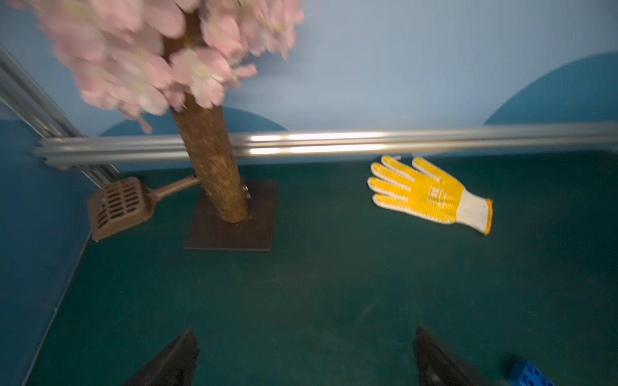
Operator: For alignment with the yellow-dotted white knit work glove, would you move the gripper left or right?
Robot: Right, no doubt.
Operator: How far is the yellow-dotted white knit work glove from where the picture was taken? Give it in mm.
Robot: 401 millimetres or so.
